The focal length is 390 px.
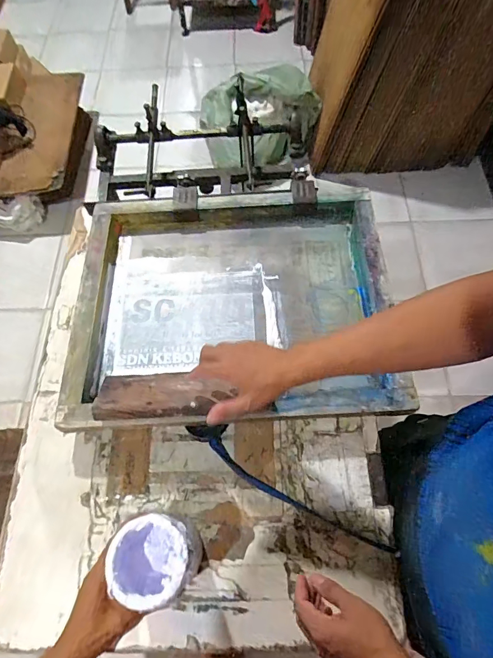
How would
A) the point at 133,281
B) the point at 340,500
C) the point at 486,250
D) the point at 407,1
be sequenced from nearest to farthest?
the point at 340,500 → the point at 133,281 → the point at 407,1 → the point at 486,250

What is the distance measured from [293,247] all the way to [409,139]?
1.620 metres

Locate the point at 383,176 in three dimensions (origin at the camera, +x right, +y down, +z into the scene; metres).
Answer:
(0.684, -0.760, 1.954)

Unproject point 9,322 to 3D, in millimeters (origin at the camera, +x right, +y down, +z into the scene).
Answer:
(-1011, -28, 1671)

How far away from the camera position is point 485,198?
6.270 feet

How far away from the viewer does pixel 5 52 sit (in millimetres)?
1970

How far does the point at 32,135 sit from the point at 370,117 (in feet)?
5.242

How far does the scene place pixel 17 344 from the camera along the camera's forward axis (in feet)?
5.303

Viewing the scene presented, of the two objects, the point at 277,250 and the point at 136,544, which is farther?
the point at 277,250

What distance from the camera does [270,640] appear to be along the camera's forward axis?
0.546 meters

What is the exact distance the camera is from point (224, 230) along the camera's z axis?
841mm

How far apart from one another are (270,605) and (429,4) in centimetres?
190.3

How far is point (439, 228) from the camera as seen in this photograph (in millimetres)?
1842

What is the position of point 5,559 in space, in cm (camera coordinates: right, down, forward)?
(-36.4, 34.8, 59.1)

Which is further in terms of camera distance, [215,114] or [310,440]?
[215,114]

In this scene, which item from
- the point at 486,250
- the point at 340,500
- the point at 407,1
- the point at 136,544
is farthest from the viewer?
the point at 486,250

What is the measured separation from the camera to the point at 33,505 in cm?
62.2

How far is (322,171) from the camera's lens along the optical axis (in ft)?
6.907

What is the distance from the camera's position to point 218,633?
551 millimetres

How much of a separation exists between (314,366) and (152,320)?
380 millimetres

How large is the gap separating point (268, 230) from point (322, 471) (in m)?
0.498

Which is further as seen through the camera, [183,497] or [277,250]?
[277,250]

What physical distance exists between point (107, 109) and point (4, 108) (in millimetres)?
548
